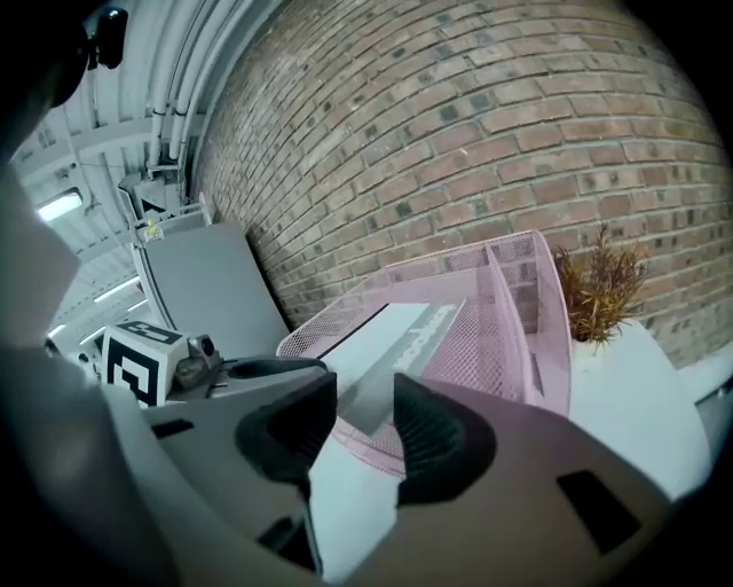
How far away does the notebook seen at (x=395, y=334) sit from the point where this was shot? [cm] 20.8
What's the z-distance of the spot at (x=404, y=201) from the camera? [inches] 16.0
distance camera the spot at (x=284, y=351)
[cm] 18.8
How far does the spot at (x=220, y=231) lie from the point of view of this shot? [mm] 663
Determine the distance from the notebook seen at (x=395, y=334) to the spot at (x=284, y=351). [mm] 136
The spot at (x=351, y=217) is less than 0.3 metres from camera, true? no
